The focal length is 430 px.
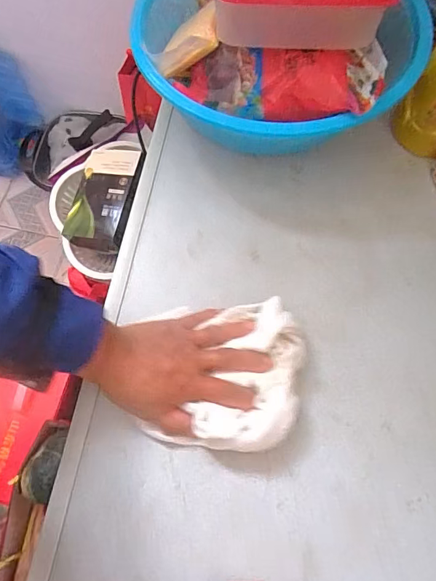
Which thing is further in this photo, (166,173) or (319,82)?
(166,173)

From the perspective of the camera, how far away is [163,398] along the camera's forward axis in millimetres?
408

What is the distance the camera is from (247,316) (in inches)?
17.96

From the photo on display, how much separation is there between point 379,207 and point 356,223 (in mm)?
38

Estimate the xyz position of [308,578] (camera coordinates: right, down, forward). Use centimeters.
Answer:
(6.9, 22.6, 41.1)

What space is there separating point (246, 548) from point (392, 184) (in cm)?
41.2

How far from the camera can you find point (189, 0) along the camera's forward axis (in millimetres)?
536

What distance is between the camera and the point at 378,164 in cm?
53.9

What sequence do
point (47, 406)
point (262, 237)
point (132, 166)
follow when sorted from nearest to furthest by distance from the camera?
point (262, 237), point (132, 166), point (47, 406)

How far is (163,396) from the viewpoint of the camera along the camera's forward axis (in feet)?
1.335

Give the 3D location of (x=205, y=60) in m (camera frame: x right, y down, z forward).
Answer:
(-0.014, -0.268, 0.463)

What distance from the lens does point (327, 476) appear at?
1.419 ft

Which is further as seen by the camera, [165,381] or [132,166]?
[132,166]

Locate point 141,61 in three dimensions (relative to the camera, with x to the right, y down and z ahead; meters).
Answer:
(-0.085, -0.254, 0.435)

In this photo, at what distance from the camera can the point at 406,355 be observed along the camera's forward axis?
0.478 m

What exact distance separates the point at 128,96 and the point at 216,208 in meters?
0.464

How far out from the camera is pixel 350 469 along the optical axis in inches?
17.15

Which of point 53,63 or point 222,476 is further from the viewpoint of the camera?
point 53,63

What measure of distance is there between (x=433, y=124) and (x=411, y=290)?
0.625ft

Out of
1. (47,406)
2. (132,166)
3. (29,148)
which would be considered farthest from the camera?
(29,148)

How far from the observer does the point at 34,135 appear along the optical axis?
1.293 m

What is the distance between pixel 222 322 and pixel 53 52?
1.083 metres

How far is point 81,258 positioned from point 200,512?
50.8 centimetres
